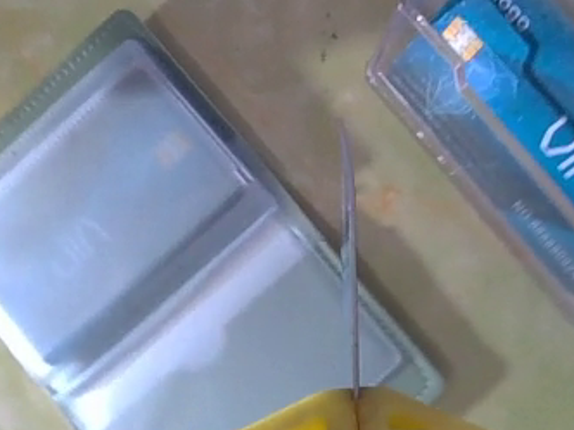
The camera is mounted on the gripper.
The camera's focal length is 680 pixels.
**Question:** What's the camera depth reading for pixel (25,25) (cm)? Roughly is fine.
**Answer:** About 24 cm from the camera.

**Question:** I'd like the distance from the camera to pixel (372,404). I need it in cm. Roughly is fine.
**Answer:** Somewhere near 9 cm.

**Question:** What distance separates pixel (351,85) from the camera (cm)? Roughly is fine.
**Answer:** It's about 21 cm away.

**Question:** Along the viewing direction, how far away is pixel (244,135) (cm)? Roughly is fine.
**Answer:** About 22 cm.

